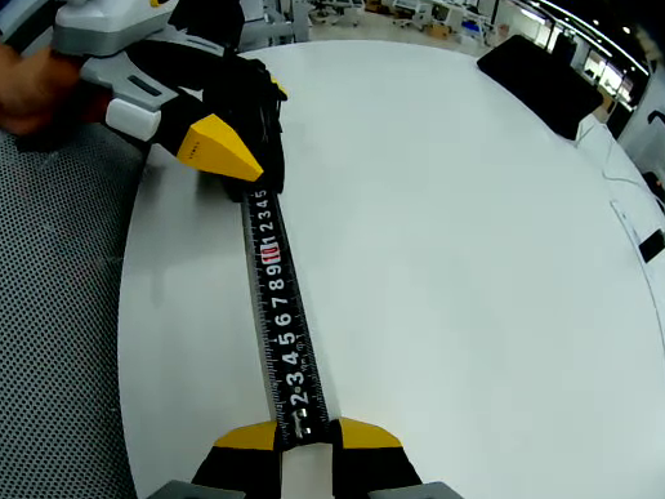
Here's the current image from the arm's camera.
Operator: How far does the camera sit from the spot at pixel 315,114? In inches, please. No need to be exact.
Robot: approx. 9 inches
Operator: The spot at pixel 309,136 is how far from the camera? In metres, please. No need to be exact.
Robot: approx. 0.22 metres
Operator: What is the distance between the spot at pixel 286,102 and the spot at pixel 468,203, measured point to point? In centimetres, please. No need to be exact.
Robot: approx. 20 centimetres
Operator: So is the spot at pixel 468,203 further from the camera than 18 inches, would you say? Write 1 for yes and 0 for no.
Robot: 0
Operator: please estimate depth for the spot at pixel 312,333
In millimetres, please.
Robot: approx. 140 millimetres
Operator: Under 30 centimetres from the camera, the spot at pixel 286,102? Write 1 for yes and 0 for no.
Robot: 1
